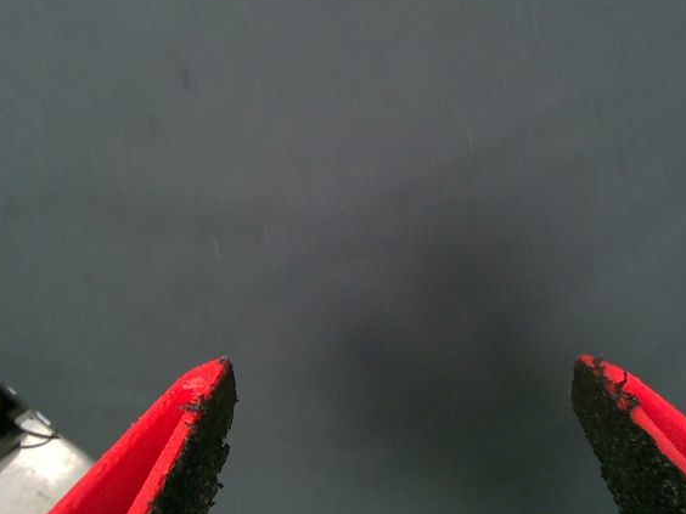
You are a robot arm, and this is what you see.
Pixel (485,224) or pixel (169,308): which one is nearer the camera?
pixel (485,224)

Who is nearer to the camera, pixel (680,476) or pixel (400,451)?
pixel (680,476)

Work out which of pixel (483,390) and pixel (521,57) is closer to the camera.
pixel (521,57)

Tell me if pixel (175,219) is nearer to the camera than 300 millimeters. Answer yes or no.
yes

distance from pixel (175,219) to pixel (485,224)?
approx. 127 millimeters

